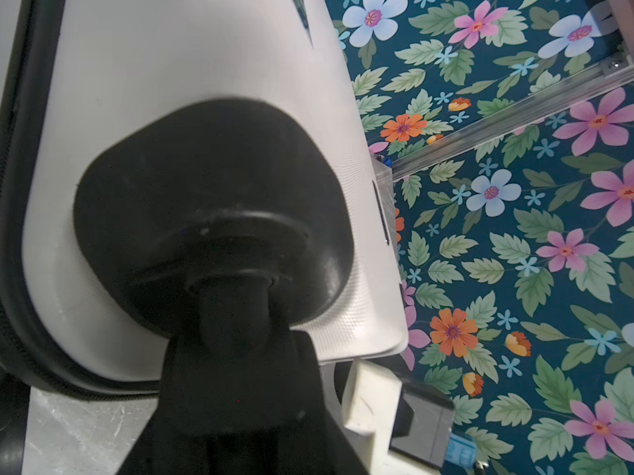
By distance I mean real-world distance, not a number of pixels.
Measured point to point, the point at (113, 435) and the point at (306, 49) are 14.7 inches apart.
Comparing the point at (306, 49) with the point at (32, 89), the object at greater depth is the point at (306, 49).
The estimated depth of the point at (65, 418) from the camera is 10.4 inches.
The point at (423, 182) appears at a camera distance of 31.3 inches.
Of the pair the point at (154, 121) and the point at (509, 102), the one farther out is the point at (509, 102).
The point at (113, 435) is at a depth of 11.4 inches.
